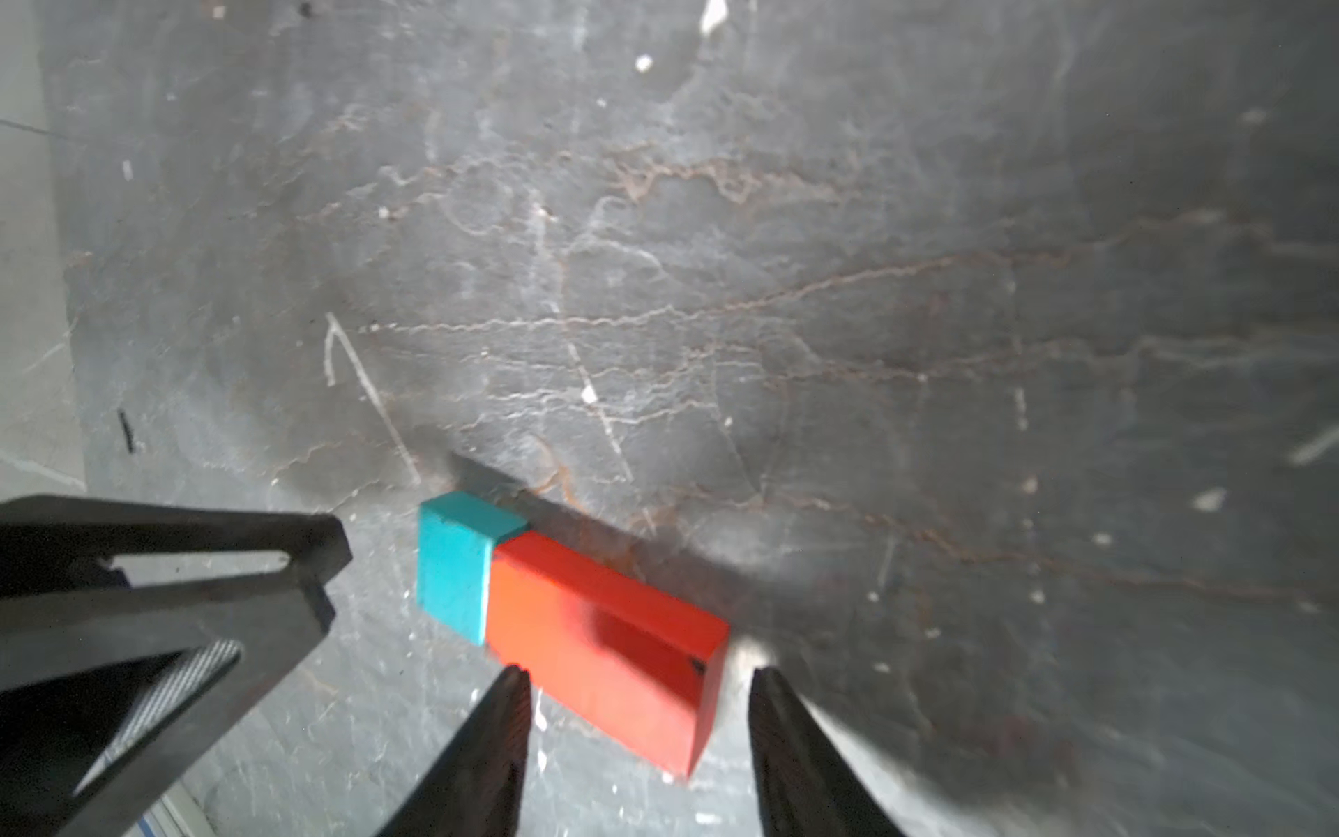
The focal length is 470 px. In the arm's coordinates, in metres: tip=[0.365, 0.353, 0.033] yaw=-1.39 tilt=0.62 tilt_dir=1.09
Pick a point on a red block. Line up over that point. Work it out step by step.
Red block: at (621, 649)
Where the gripper would land: (656, 677)
Gap right in the image ≈ -0.009 m
Gap up in the image ≈ 0.003 m
Image right, in the arm's axes = (cos(yaw), sin(yaw)) = (cos(-1.39), sin(-1.39)) = (0.180, -0.984)
Image up, in the arm's axes = (-sin(yaw), cos(yaw)) = (0.984, 0.180)
Move = gap right × image right + gap up × image up = -0.009 × (0.180, -0.984) + 0.003 × (0.984, 0.180) = (0.001, 0.009) m
New position = tip + move = (0.365, 0.353) + (0.001, 0.009) = (0.366, 0.362) m
Distance to move = √(0.001² + 0.009²) = 0.009 m
Already lined up (within 0.02 m)? 0.009 < 0.02, so yes
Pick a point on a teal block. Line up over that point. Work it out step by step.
Teal block: at (462, 527)
Where the gripper would land: (656, 677)
Gap right in the image ≈ -0.058 m
Gap up in the image ≈ 0.020 m
Image right, in the arm's axes = (cos(yaw), sin(yaw)) = (cos(-1.39), sin(-1.39)) = (0.180, -0.984)
Image up, in the arm's axes = (-sin(yaw), cos(yaw)) = (0.984, 0.180)
Move = gap right × image right + gap up × image up = -0.058 × (0.180, -0.984) + 0.020 × (0.984, 0.180) = (0.009, 0.061) m
New position = tip + move = (0.365, 0.353) + (0.009, 0.061) = (0.374, 0.414) m
Distance to move = √(0.009² + 0.061²) = 0.062 m
Already lined up (within 0.02 m)? 0.062 ≥ 0.02, so no
